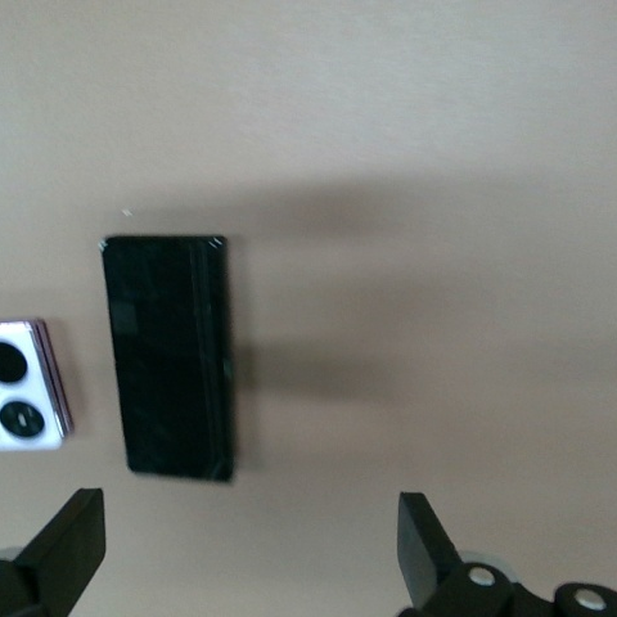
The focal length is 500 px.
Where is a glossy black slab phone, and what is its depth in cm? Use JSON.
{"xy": [172, 354], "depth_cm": 29.1}
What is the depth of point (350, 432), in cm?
30.9
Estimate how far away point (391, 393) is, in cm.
29.6
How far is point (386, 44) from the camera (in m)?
0.236
